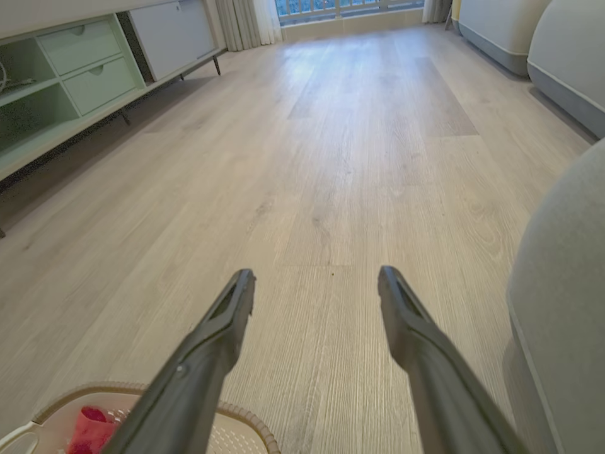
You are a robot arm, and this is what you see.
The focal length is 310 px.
Estimate how far from the lens the floor at pixel (352, 157) is. Use cm.
=> 107.4
What's nearer the camera in this picture, the surface at (587, 211) or the surface at (438, 154)?
=> surface at (587, 211)
In this picture, how far from the camera is the surface at (12, 96)? Use cm.
=> 105.5
i need the depth for the surface at (163, 152)
Use cm.
=> 139.7
Distance between the surface at (12, 96) and the floor at pixel (352, 157) please
Use cm.
=> 116.2
Verify: the surface at (26, 183) has smaller depth from the camera than the surface at (549, 420). Reply YES or NO.
=> NO.
how far is it the surface at (549, 420) to the surface at (26, 183)
Use cm.
=> 188.5
Say whether the surface at (471, 57) is located less than 83 cm from the camera that shot this. Reply YES or NO.
=> NO.
